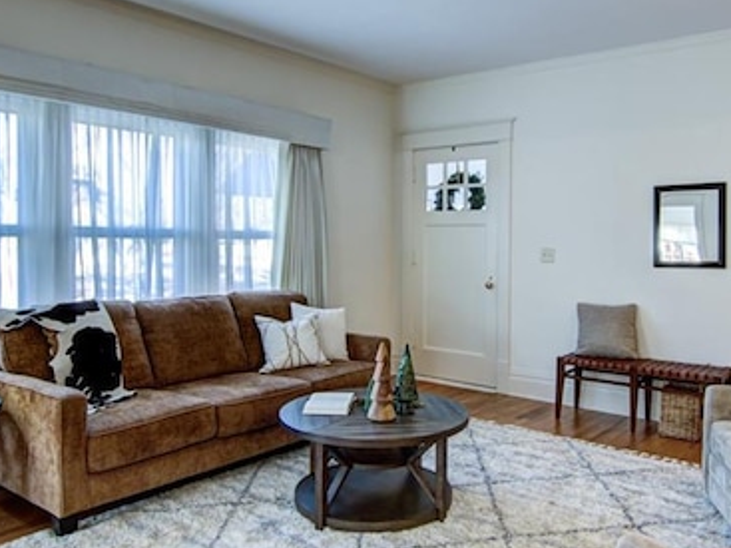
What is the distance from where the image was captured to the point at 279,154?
4.93 meters

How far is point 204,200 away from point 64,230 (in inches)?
37.7

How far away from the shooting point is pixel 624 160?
14.8ft

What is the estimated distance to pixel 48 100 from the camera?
11.9ft

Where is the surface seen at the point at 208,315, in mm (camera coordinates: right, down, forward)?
(-982, 262, 4061)

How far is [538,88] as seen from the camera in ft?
16.2

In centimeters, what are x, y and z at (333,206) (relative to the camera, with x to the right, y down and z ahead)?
(-26, -59, 540)

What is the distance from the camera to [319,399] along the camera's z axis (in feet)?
10.6

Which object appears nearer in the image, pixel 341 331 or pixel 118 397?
pixel 118 397

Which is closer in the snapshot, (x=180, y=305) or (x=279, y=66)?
(x=180, y=305)

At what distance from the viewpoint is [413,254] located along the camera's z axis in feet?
19.2

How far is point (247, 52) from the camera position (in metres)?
4.66

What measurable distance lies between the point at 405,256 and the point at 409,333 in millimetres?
744

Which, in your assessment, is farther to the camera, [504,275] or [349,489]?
[504,275]

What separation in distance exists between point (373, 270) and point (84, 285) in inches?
101

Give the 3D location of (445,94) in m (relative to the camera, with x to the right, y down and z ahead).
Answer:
(0.73, -1.61, 5.54)

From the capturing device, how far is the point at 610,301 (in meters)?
4.61

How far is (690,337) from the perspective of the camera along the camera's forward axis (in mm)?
4238

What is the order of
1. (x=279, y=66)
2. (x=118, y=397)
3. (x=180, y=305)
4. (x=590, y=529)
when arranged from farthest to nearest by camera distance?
(x=279, y=66) → (x=180, y=305) → (x=118, y=397) → (x=590, y=529)

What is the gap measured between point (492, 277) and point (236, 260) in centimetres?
214

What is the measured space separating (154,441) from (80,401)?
0.41 meters

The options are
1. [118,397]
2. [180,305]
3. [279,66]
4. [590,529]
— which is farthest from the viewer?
[279,66]

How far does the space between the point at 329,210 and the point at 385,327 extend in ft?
4.19
